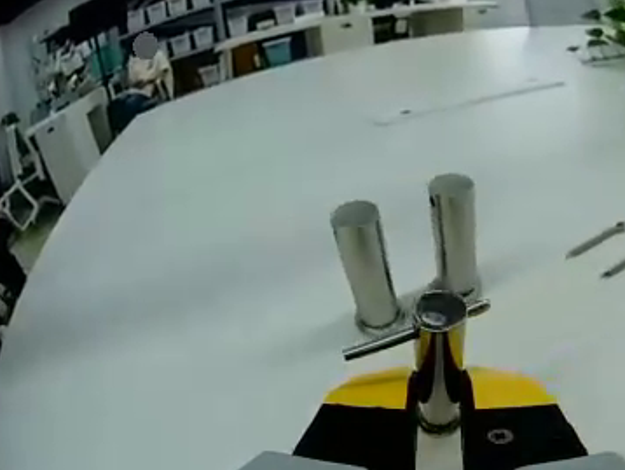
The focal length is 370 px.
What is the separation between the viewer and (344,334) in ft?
0.59

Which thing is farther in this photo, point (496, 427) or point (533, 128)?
point (533, 128)

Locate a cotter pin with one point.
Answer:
[381,339]

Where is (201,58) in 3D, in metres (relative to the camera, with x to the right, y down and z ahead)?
(-1.618, -2.219, 4.388)

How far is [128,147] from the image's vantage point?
0.61m

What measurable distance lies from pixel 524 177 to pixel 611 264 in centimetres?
11.1

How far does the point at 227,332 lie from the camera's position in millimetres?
202

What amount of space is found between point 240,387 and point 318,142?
0.932ft

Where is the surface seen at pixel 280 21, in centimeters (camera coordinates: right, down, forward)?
(-59.1, -268.2, 424.0)

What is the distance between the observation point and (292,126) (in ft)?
1.49

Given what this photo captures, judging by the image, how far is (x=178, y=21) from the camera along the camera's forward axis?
13.457 feet

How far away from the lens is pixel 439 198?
144mm

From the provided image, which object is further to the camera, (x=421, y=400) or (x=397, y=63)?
(x=397, y=63)

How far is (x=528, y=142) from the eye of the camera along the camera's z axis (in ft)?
0.95

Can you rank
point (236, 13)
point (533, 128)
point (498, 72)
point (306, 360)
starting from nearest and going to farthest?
1. point (306, 360)
2. point (533, 128)
3. point (498, 72)
4. point (236, 13)

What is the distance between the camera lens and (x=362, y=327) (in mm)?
176

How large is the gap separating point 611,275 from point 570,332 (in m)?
0.05

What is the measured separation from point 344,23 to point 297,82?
215.4 cm
